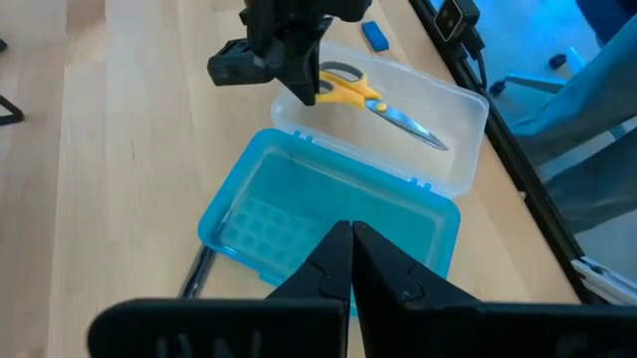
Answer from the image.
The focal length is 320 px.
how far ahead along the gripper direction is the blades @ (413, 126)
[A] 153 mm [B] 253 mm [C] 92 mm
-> [B] 253 mm
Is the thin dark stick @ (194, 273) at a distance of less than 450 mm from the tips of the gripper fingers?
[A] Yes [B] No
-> [A] Yes
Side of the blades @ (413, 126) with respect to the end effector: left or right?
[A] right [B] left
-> [A] right
